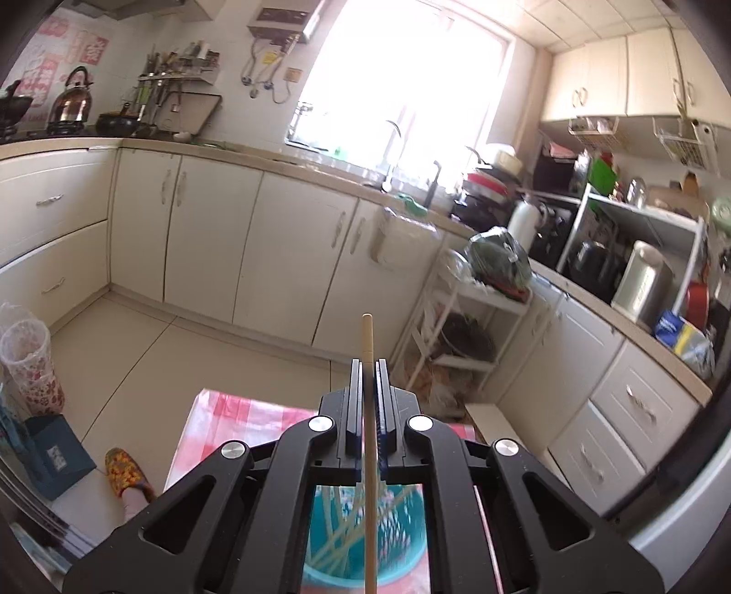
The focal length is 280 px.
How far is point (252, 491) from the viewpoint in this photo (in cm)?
6.4

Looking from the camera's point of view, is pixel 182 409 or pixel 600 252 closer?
pixel 182 409

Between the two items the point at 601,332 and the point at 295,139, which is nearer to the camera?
the point at 601,332

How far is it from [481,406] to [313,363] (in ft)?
2.49

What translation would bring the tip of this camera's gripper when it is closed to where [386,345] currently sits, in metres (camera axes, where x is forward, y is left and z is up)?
(1.138, -0.105, -0.186)

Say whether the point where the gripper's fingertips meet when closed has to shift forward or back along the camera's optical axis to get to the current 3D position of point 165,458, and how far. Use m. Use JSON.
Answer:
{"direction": "forward", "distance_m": 0.447}

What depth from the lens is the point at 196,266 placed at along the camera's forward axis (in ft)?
3.40

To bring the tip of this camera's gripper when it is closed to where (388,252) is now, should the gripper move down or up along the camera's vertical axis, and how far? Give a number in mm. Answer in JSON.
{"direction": "up", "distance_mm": 191}

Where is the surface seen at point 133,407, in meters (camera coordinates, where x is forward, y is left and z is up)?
(0.653, 0.771, -0.370)

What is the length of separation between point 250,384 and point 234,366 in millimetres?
115

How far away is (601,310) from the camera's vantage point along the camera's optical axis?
0.64 metres

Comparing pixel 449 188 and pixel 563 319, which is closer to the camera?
pixel 563 319

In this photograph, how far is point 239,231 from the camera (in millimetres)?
1000

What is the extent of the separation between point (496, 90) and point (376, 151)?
94.4 cm

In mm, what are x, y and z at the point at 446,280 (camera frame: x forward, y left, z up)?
(987, -299, 61)

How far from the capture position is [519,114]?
4.347 feet

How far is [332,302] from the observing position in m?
1.16

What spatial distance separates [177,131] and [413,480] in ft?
5.62

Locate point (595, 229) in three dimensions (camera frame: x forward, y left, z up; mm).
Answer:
(997, -1139, 333)

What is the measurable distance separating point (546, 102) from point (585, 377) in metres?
1.69

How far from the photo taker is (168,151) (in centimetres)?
81.5

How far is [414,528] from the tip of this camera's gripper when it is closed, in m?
0.18

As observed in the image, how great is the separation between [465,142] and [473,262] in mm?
1004

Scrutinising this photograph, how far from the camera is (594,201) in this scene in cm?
89.8

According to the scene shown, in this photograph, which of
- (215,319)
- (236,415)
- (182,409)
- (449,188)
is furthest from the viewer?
(449,188)

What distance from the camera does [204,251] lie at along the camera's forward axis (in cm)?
101.4

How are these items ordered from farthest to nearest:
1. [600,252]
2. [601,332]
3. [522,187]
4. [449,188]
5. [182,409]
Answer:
[449,188] > [522,187] > [600,252] > [182,409] > [601,332]
